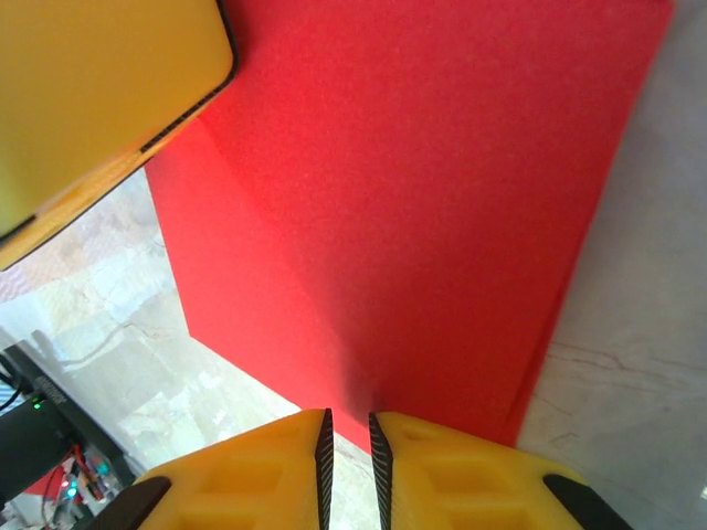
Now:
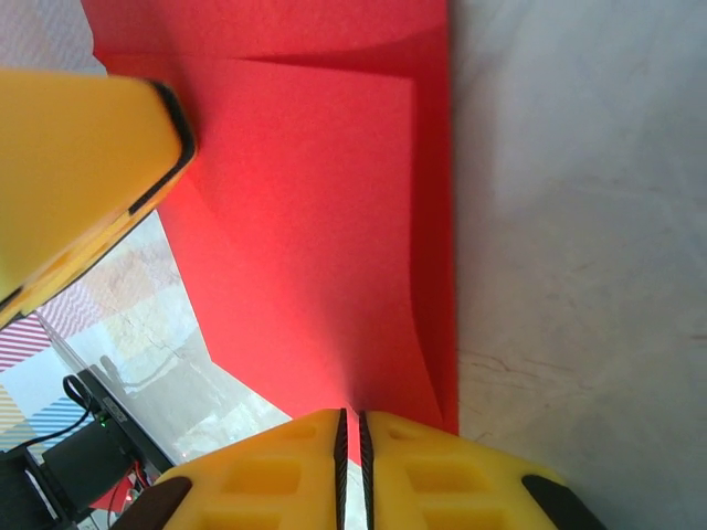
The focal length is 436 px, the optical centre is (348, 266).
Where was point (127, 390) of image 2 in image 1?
[66, 368]
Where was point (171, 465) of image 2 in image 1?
[119, 449]
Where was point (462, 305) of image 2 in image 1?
[580, 294]
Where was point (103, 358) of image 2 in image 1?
[35, 333]
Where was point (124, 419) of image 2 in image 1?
[62, 399]
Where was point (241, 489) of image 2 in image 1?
on the gripper
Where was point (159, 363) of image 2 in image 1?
[119, 343]
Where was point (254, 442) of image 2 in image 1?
on the gripper
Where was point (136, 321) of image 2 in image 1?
[93, 295]
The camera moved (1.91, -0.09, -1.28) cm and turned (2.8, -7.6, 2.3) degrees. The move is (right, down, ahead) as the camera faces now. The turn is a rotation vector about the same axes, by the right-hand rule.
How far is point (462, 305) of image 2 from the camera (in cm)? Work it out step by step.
In image 1: (580, 294)
Lens distortion: small
Corrected for the turn = (580, 294) rotated by (-2.8, 7.6, -2.3) degrees = (663, 307)
Shift in x = 663 − 462 = 201 px
Pixels from centre = 663 − 348 = 315 px
Depth = (focal length × move right − pixels from centre × move ahead) ÷ shift = (436 × 1.91 − 315 × (-1.28)) ÷ 201 = (832.76 − (-403.2)) ÷ 201 = 1235.96 ÷ 201 = 6.1 cm
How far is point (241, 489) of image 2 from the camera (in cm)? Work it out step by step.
In image 1: it moves with the camera, so can't triangulate
Depth by eye ≈ 6.8 cm
